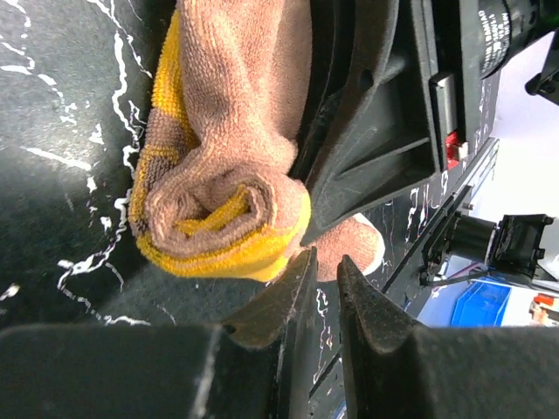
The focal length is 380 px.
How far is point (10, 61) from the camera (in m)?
0.097
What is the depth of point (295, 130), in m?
0.178
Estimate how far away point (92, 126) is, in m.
0.117
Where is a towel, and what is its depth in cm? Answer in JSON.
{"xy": [220, 207], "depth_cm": 13.9}
